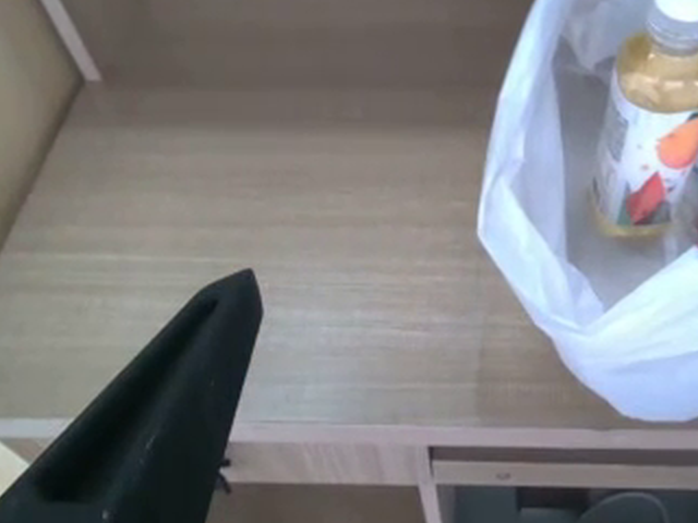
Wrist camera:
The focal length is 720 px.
Operator: At what distance from the camera does point (470, 504) appear? Reply in plain English.
Robot: Roughly 109.5 cm.
Operator: At what distance from the camera does point (500, 417) appear? Reply in plain English.
Robot: 43.4 cm.
Operator: Which has the larger distance to the camera, point (622, 349) or point (542, 110)? Reply in plain English.
Robot: Point (542, 110) is the farther one.
Operator: At what distance from the camera does point (531, 402) appear? Reply in plain English.
Robot: The camera is 43.9 cm from point (531, 402).
Operator: How much more distant from the viewpoint is point (343, 81) than point (518, 454)? Reply in plain English.
Robot: By about 15.3 cm.
